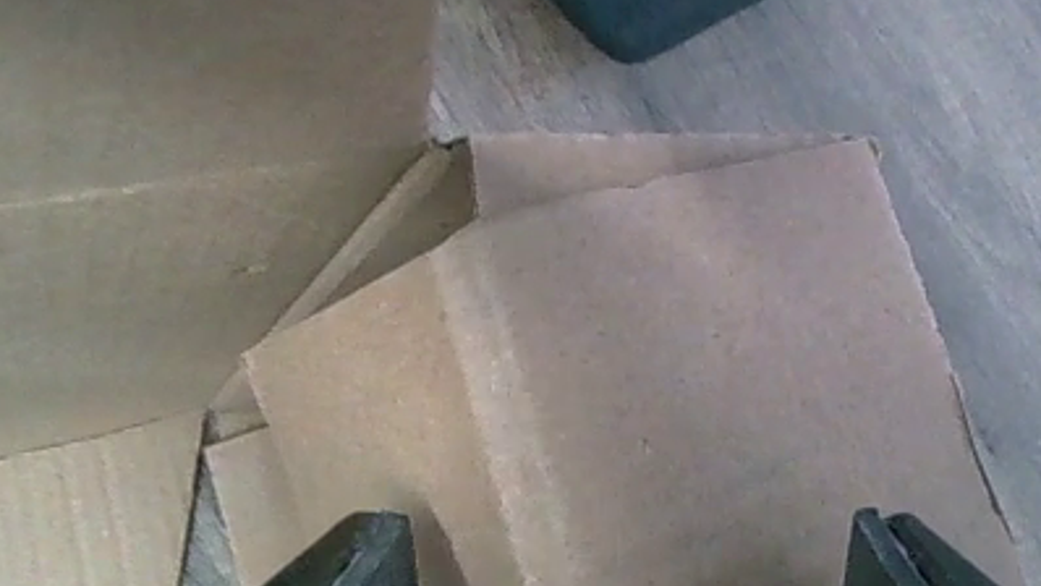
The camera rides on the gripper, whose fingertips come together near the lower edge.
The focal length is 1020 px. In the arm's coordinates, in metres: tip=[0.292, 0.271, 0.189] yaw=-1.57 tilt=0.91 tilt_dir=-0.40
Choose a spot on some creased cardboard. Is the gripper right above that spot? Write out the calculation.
Creased cardboard: pixel (626, 398)
Going straight down, the gripper lands at: (629, 572)
Gap right in the image: about -0.005 m
Gap up in the image: about 0.015 m
Image right, in the arm's axes = (cos(yaw), sin(yaw)) = (cos(-1.57), sin(-1.57)) = (0.001, -1.000)
Image up, in the arm's axes = (-sin(yaw), cos(yaw)) = (1.000, 0.001)
Move = gap right * image right + gap up * image up = -0.005 * (0.001, -1.000) + 0.015 * (1.000, 0.001) = (0.015, 0.005) m
Goal = tip + move = (0.292, 0.271) + (0.015, 0.005) = (0.307, 0.276) m
Distance to move = sqrt(0.015^2 + 0.005^2) = 0.016 m
Lined up (within 0.02 m)? 0.016 < 0.02, so yes
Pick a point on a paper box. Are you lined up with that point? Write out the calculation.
Paper box: pixel (503, 367)
Going straight down, the gripper lands at: (629, 572)
Gap right in the image: about -0.017 m
Gap up in the image: about 0.016 m
Image right, in the arm's axes = (cos(yaw), sin(yaw)) = (cos(-1.57), sin(-1.57)) = (0.001, -1.000)
Image up, in the arm's axes = (-sin(yaw), cos(yaw)) = (1.000, 0.001)
Move = gap right * image right + gap up * image up = -0.017 * (0.001, -1.000) + 0.016 * (1.000, 0.001) = (0.016, 0.017) m
Goal = tip + move = (0.292, 0.271) + (0.016, 0.017) = (0.308, 0.288) m
Distance to move = sqrt(0.016^2 + 0.017^2) = 0.023 m
Lined up (within 0.02 m)? 0.023 >= 0.02, so no
